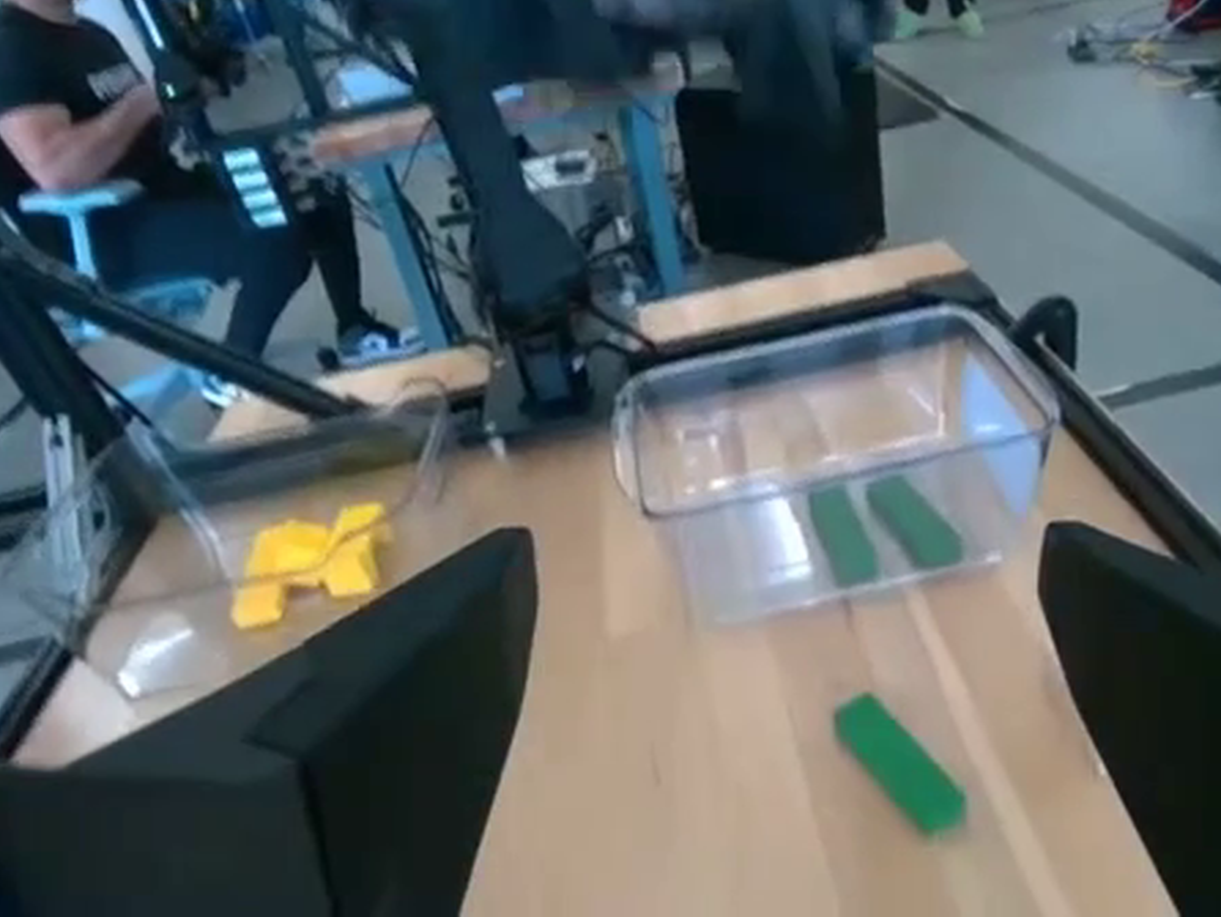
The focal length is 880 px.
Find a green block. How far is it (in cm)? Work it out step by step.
Pixel: (874, 737)
Endpoints: (843, 705), (953, 823)
Size in pixels = sqrt((953 - 843)^2 + (823 - 705)^2) = 161 px
Real size: about 7.7 cm
Depth = focal length * real size / size in pixels = 880 * 7.7 / 161 = 42.1 cm
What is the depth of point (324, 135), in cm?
176.4
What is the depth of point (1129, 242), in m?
2.45
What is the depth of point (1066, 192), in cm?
279.7
